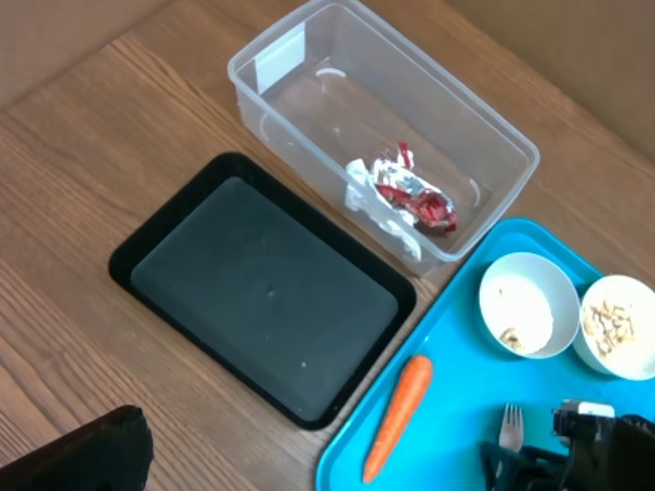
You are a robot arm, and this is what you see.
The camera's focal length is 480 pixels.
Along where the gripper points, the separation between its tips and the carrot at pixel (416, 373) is 13 inches.
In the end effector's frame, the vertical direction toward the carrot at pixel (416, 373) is down.
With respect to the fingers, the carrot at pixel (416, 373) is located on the right.
